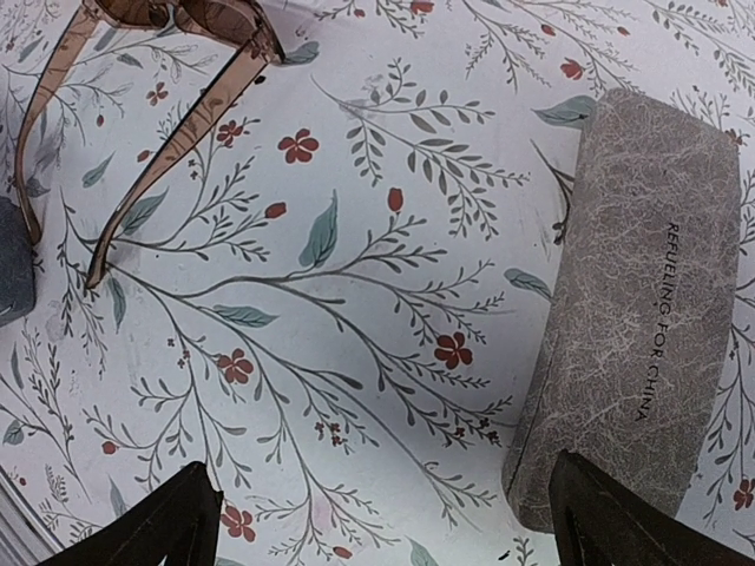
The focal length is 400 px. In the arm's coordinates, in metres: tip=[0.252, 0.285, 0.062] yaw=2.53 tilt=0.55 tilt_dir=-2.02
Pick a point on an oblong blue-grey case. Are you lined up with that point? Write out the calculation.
Oblong blue-grey case: pixel (622, 394)
Spot straight below the gripper: (398, 431)
Gap right in the picture ≈ 0.075 m
Gap up in the picture ≈ 0.016 m
Picture right, in the arm's axes = (cos(yaw), sin(yaw)) = (cos(2.53), sin(2.53)) = (-0.819, 0.574)
Picture up, in the arm's axes = (-sin(yaw), cos(yaw)) = (-0.574, -0.819)
Move = gap right × picture right + gap up × picture up = 0.075 × (-0.819, 0.574) + 0.016 × (-0.574, -0.819) = (-0.071, 0.030) m
Target = tip + move = (0.252, 0.285) + (-0.071, 0.030) = (0.181, 0.315) m
Distance to move = √((-0.071)² + 0.030²) = 0.077 m
Lined up (within 0.02 m)? 0.077 ≥ 0.02, so no
